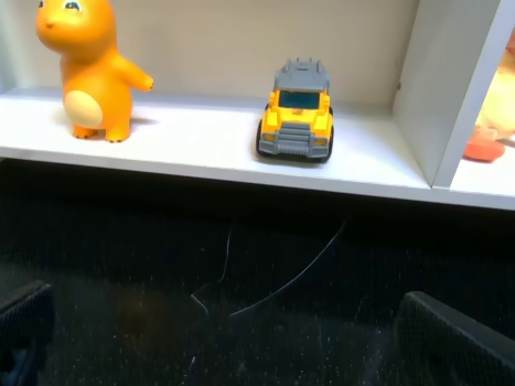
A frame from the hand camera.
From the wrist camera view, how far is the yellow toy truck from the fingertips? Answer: about 21.6 cm
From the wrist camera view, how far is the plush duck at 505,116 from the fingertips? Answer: about 34.0 cm
